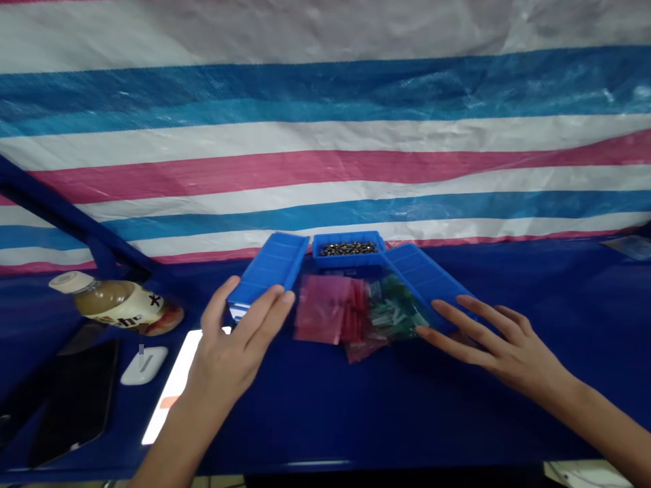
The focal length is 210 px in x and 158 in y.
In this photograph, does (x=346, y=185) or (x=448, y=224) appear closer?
(x=346, y=185)

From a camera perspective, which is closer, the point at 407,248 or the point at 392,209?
the point at 407,248

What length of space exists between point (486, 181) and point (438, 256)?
24.5 cm

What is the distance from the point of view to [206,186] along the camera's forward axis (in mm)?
369

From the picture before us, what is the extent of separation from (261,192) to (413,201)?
31.3 cm

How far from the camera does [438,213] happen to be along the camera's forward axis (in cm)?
46.7

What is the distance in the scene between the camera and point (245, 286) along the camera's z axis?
0.223 metres

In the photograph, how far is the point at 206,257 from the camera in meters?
0.500

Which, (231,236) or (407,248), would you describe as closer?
(407,248)

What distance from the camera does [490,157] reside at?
33.6 centimetres

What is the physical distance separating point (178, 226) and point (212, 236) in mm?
68

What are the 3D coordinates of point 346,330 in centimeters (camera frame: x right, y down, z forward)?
(3.0, 16.3, 30.3)

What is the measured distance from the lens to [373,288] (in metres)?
0.388

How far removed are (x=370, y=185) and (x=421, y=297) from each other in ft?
0.967

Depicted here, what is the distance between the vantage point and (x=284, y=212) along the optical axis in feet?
1.451

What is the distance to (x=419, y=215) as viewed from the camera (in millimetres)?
473

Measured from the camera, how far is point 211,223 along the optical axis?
1.479ft

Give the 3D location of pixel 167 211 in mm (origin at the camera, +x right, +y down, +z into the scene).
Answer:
(-297, -82, 410)

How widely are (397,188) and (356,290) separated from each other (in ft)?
0.878

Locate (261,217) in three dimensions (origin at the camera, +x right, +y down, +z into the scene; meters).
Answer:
(-0.132, -0.073, 0.446)

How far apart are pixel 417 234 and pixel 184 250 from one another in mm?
534
